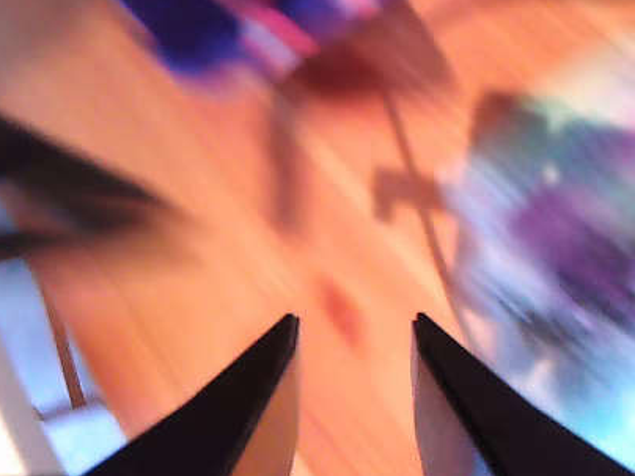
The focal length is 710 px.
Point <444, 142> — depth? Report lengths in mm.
Roughly 224 millimeters.
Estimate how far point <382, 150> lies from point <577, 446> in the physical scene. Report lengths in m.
0.164 meters
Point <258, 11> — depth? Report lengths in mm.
Depth: 230 millimeters.
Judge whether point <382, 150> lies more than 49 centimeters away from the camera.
Nope
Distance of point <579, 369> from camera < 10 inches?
Yep
